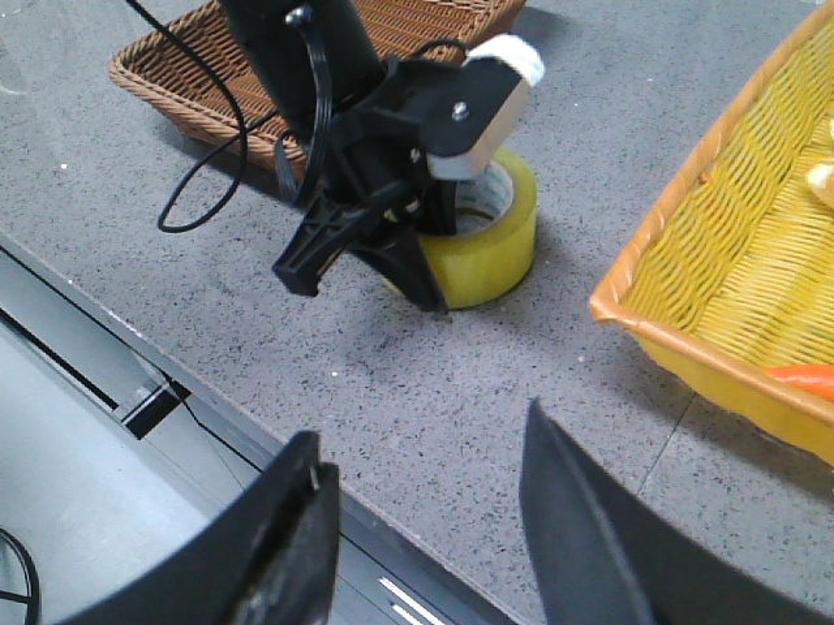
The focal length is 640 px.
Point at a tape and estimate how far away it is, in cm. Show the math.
Position in the image: (478, 263)
Edge pixels: (435, 275), (536, 194)
Size in pixels = sqrt((536 - 435)**2 + (275 - 194)**2) = 129 px
Physical size ~ 8.3 cm
Depth = focal length * physical size / size in pixels = 640 * 8.3 / 129 = 41.2 cm
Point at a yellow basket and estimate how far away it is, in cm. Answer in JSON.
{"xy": [719, 283], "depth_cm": 38.0}
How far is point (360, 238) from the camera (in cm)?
33.3
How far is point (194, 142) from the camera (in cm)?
55.3
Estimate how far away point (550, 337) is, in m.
0.39
